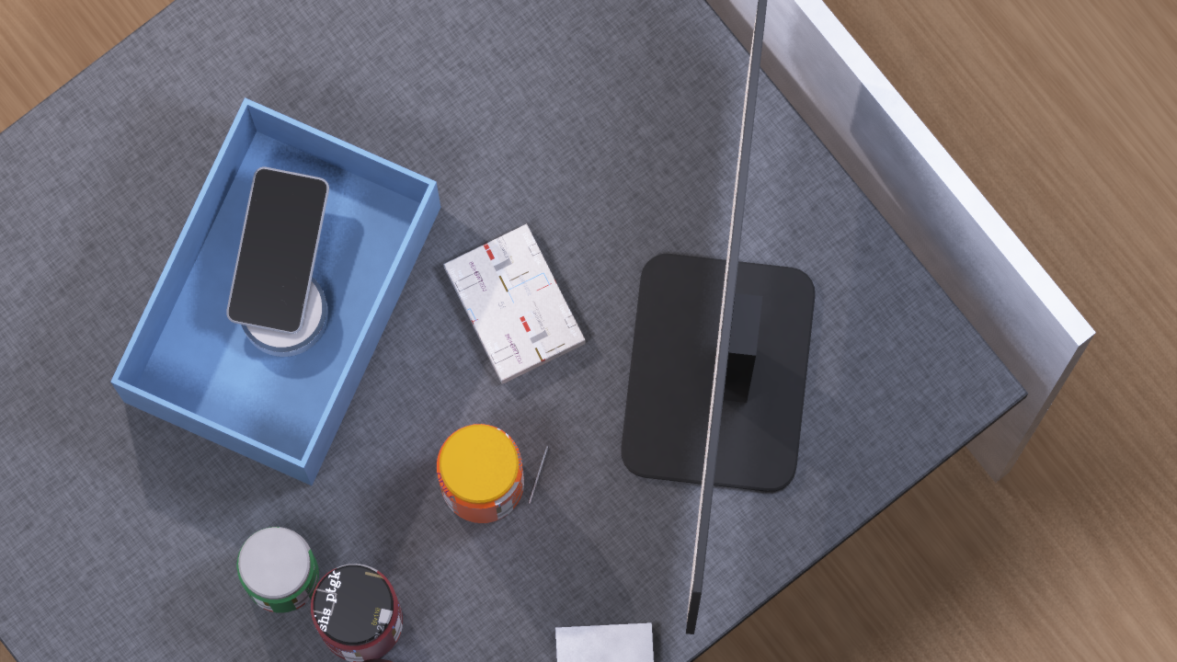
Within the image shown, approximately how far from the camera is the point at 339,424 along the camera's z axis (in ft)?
14.290

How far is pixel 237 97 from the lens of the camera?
4.418 meters

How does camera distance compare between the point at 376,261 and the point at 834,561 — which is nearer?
the point at 376,261

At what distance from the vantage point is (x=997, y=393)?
436.4cm

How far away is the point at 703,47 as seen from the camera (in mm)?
4425

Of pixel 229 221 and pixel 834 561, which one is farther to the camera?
pixel 834 561

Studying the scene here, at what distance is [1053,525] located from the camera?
5015 millimetres

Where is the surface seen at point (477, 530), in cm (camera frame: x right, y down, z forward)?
(-10.6, 19.2, 434.2)

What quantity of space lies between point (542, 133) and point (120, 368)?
1.587ft

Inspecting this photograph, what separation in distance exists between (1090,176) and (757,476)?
0.902 m

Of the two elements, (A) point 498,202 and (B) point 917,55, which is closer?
(A) point 498,202

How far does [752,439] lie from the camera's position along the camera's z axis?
4347 mm

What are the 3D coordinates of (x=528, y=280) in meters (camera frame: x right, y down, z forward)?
(-0.058, -0.048, 4.361)

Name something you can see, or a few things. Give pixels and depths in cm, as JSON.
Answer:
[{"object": "phone", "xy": [278, 250], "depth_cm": 433.2}, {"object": "jar", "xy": [480, 473], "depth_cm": 422.3}]

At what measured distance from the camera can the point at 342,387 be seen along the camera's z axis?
425.6 centimetres

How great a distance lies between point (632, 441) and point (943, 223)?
0.365m

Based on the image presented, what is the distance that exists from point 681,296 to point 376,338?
0.298 m

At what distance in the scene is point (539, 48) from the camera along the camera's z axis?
174.22 inches
